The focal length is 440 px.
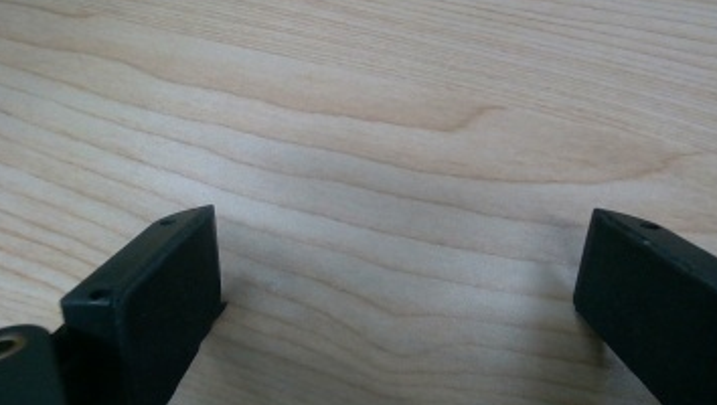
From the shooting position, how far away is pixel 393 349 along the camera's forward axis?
0.094 meters

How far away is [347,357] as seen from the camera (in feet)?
0.306

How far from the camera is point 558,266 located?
10.3 cm

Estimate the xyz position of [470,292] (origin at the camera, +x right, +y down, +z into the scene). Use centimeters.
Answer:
(2.6, 2.1, 10.0)

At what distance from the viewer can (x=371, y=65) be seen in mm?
135

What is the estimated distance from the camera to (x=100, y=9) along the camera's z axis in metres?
0.148

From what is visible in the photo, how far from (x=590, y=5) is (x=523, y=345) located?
0.390 ft

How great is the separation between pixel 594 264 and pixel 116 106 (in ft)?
0.426

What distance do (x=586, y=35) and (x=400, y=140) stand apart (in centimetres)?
7.4

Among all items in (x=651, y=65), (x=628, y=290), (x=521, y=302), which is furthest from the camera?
(x=651, y=65)

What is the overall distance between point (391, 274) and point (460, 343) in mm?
21

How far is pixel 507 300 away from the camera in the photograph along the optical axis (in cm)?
9.9

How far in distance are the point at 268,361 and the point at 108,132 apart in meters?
0.080

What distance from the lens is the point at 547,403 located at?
89 millimetres

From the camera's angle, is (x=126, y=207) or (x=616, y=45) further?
(x=616, y=45)

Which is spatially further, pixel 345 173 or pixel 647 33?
pixel 647 33

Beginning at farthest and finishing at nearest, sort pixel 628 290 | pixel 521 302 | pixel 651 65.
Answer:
pixel 651 65
pixel 521 302
pixel 628 290

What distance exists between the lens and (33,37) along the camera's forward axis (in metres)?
0.142

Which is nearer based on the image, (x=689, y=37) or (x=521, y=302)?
(x=521, y=302)

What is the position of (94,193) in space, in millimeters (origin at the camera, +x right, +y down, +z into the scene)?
(-69, -2, 113)

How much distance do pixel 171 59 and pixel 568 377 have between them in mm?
138

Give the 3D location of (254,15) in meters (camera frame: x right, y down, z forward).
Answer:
(-0.035, -0.062, 0.147)

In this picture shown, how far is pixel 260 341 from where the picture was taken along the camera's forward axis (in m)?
0.095
